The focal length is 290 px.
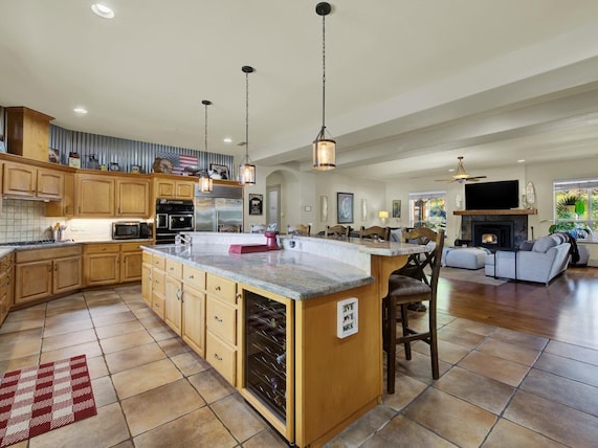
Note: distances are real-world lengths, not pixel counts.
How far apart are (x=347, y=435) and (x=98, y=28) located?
350cm

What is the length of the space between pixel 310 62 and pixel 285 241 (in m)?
1.84

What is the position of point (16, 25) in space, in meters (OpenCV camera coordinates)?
(-2.28, -1.61, 2.45)

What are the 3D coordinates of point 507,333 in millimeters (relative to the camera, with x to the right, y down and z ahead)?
(2191, 1148, 3020)

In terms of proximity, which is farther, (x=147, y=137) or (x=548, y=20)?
(x=147, y=137)

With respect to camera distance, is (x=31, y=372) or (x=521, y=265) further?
(x=521, y=265)

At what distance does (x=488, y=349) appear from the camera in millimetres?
2666

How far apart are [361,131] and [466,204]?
6.84 metres

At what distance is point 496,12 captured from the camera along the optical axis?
2151 mm

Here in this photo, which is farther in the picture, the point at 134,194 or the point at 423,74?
the point at 134,194

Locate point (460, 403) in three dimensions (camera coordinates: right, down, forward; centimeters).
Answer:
(106, 118, 190)

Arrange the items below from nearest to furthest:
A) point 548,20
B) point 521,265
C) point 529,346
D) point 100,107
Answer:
point 548,20 → point 529,346 → point 100,107 → point 521,265

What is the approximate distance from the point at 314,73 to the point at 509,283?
16.8 ft

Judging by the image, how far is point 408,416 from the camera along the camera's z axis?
70.6 inches

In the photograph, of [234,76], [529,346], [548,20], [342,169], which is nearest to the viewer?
[548,20]

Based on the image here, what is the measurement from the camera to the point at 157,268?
11.2ft

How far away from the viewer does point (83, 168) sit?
528 centimetres

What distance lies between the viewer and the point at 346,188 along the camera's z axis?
33.1 feet

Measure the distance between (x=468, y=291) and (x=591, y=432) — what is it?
10.9 feet

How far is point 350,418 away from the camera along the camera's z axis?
1.71m

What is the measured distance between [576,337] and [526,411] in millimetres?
1766

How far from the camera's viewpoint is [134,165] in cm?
576

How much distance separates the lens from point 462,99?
3.05m
